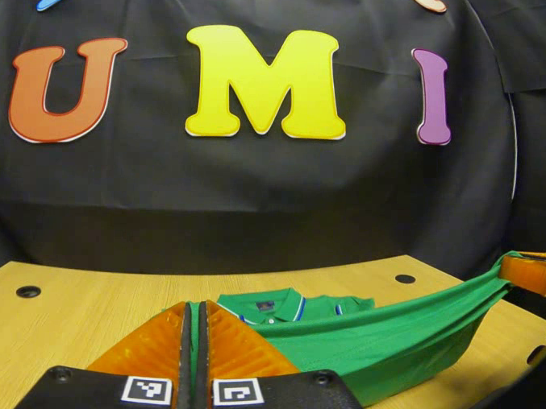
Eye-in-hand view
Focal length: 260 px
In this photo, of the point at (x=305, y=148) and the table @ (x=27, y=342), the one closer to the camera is the table @ (x=27, y=342).
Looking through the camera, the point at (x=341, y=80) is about 0.545m away.
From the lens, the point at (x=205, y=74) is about 0.455m away.
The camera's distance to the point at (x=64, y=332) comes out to 0.239m.
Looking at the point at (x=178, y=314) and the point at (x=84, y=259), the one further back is the point at (x=84, y=259).
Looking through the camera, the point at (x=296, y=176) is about 0.537m away.
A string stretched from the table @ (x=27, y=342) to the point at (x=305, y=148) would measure 0.642m.
